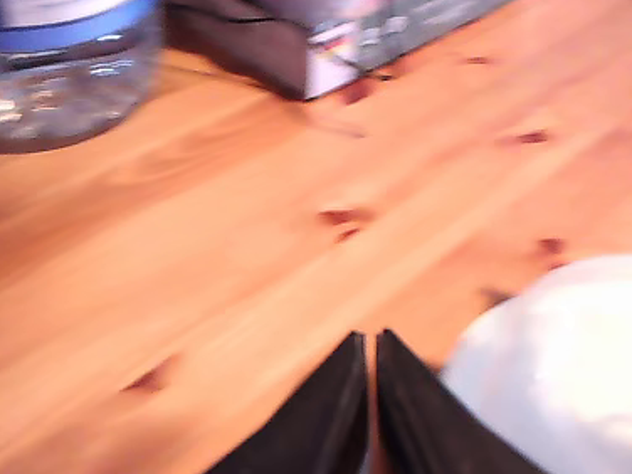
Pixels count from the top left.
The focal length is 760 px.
1. Length of the straight line joining the surface at (x=577, y=426) and the surface at (x=501, y=417)? Reply in plain English.
Estimated: 3.3 cm.
2. is the dome at pixel (x=585, y=365) further away than 30 cm from cam
(yes/no)
yes
3. i need the depth for the surface at (x=501, y=417)
Reply in plain English.
The camera is 34.4 cm from the surface at (x=501, y=417).
4. Camera-to-surface at (x=44, y=96) range? Reply in plain English.
46.4 cm from the camera.
5. How much farther from the viewer is the surface at (x=412, y=120) than the surface at (x=456, y=232)? Reply in plain English.
The surface at (x=412, y=120) sits 8.0 cm further back.
